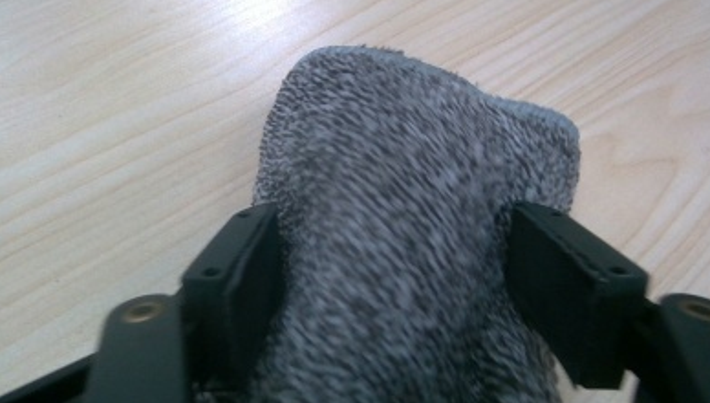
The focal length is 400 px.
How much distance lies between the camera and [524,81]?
0.162 meters

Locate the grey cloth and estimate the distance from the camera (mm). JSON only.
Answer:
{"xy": [408, 233], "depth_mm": 81}

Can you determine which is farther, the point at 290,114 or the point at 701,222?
the point at 701,222

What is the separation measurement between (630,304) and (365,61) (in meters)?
0.077

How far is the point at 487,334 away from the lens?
0.084 meters

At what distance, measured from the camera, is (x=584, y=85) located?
0.162m

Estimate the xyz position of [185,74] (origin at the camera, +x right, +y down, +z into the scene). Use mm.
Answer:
(-68, -51, 160)

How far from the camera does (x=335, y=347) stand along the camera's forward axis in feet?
0.240

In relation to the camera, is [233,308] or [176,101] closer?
[233,308]

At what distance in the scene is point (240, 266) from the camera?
69 mm

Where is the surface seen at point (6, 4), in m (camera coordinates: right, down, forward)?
(-0.153, -0.086, 0.175)

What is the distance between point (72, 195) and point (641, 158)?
8.06 inches

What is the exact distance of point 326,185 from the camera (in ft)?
0.288

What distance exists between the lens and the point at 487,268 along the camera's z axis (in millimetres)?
87

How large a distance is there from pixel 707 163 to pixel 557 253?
12.0 centimetres

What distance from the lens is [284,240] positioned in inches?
3.61

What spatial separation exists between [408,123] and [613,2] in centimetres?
16.2

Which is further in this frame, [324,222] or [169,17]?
[169,17]
